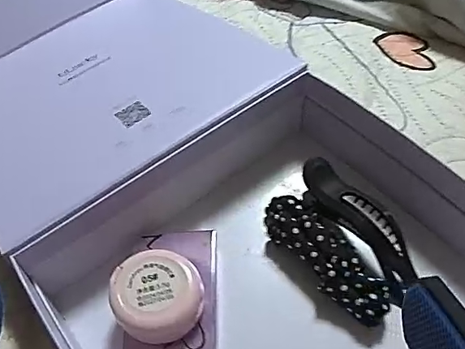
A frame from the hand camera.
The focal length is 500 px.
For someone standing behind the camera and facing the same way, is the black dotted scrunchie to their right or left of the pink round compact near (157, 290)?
right

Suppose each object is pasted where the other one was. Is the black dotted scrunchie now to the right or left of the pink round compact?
left

